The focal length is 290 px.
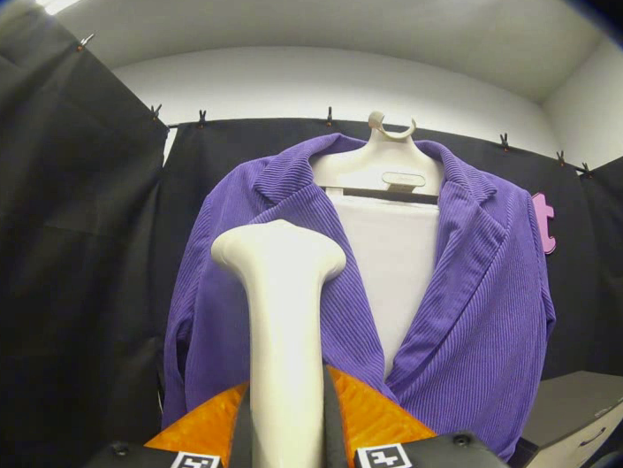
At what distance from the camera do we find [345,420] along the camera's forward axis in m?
0.085

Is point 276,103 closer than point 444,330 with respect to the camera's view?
No

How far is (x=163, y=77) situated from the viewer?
1480mm

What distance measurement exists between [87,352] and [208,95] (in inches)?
59.94

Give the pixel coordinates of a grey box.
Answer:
[581,423]

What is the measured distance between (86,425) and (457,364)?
3.314ft

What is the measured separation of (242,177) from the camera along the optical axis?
0.336 m

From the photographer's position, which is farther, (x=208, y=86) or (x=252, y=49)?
(x=252, y=49)

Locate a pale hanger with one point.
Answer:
(383, 165)

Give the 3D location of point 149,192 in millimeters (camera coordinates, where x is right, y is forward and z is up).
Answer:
(-668, 1067, 215)

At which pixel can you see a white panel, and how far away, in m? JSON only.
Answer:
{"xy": [393, 267], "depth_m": 0.273}

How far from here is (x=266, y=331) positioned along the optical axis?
0.415ft

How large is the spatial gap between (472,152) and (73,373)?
175.6 cm

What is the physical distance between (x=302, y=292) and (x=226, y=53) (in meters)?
2.104

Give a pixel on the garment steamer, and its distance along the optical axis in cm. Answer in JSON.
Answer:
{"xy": [284, 356], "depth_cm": 11.5}

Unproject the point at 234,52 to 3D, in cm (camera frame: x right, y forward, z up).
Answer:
(-48.1, 154.8, 144.1)

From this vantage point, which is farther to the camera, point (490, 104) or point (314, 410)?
point (490, 104)

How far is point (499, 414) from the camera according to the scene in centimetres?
19.7

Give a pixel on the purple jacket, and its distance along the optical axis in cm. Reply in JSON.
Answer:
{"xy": [479, 319], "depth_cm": 23.9}

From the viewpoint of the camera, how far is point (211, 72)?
1.473m

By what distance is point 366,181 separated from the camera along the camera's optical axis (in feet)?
1.081

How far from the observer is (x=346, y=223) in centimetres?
29.3
